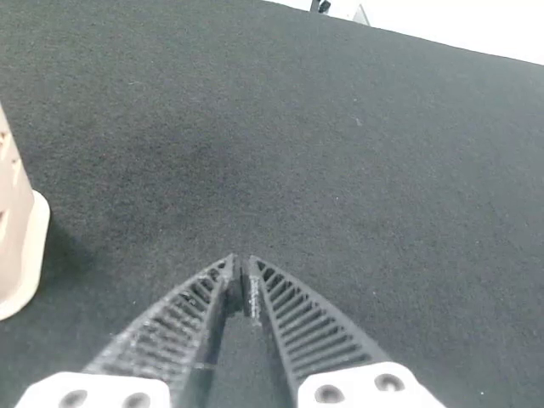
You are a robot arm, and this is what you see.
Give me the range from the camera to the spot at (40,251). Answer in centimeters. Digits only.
17.9

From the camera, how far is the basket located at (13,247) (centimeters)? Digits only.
16.0

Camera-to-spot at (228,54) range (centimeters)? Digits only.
29.3

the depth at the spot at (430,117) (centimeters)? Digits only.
29.6

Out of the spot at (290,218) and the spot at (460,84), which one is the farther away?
spot at (460,84)

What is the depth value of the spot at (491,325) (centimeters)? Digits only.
20.6

